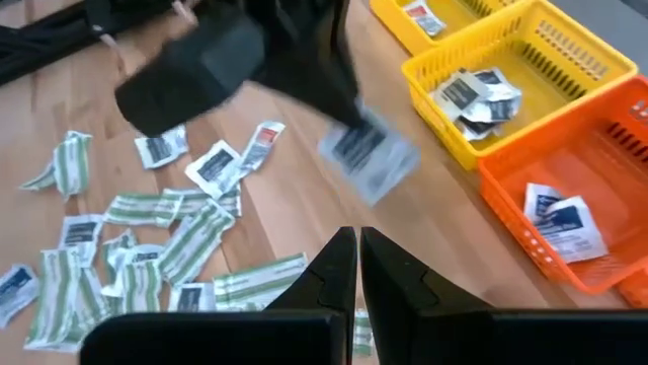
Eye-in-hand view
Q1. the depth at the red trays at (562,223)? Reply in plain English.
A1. I'd estimate 262 millimeters.

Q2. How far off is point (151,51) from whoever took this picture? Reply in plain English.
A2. 439 millimeters.

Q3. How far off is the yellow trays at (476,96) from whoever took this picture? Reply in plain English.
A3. Looks like 309 millimeters.

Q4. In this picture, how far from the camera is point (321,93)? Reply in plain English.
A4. The depth is 185 millimeters.

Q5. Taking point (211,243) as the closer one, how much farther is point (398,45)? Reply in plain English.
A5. 73 millimeters farther.

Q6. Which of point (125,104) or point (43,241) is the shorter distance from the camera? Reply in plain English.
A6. Point (125,104) is closest.

